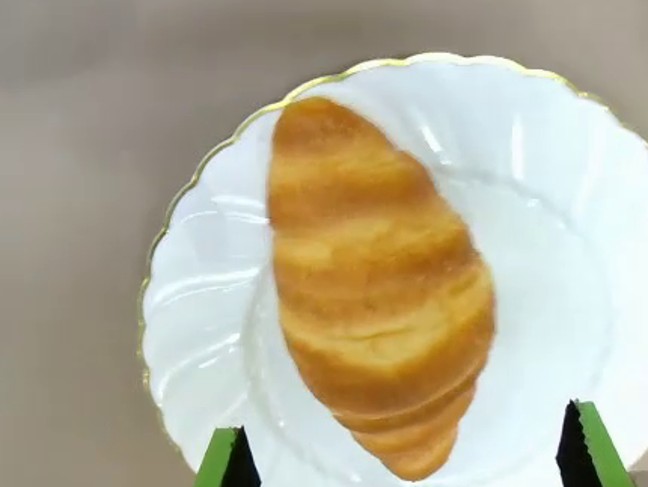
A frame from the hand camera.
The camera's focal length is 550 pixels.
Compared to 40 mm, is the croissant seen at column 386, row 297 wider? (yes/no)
Yes.
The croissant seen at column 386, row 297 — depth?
150 mm.
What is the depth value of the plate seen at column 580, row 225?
187 mm.
